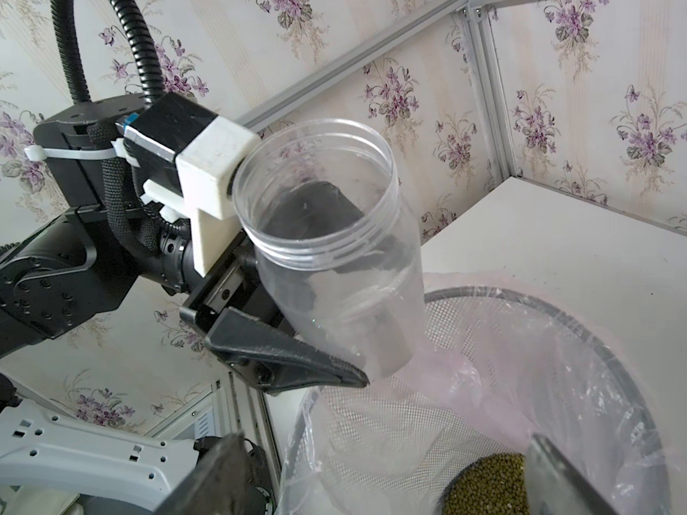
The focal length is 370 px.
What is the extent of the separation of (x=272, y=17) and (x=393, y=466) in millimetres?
618

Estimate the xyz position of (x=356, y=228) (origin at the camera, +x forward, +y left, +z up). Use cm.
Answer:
(13.3, -0.5, 1.0)

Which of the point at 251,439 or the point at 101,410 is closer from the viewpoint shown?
the point at 251,439

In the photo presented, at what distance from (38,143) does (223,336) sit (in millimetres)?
163

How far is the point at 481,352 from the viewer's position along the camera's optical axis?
12.55 inches

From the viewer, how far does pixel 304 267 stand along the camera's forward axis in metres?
0.142

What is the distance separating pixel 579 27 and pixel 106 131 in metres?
0.671

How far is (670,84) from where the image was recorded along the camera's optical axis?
0.475 metres

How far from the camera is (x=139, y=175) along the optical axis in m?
0.183

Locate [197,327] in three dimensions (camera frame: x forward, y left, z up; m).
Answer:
(0.206, 0.076, -0.035)

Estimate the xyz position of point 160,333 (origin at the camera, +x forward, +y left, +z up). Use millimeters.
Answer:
(729, 336, -131)

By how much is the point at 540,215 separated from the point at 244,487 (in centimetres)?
75.4

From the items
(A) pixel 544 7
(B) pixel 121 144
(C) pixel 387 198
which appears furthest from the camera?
(A) pixel 544 7

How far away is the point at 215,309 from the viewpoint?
0.698ft

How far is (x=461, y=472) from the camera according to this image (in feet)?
1.436

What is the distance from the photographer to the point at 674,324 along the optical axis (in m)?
0.447

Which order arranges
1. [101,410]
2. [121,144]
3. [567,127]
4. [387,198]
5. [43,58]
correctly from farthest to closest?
[101,410], [567,127], [43,58], [121,144], [387,198]

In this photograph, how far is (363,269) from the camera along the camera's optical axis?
0.480 ft

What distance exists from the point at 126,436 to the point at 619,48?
826mm

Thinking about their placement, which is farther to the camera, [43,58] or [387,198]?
[43,58]

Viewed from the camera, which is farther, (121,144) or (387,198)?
(121,144)

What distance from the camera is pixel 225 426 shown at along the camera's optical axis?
0.706 metres

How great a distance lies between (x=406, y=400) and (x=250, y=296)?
0.708ft
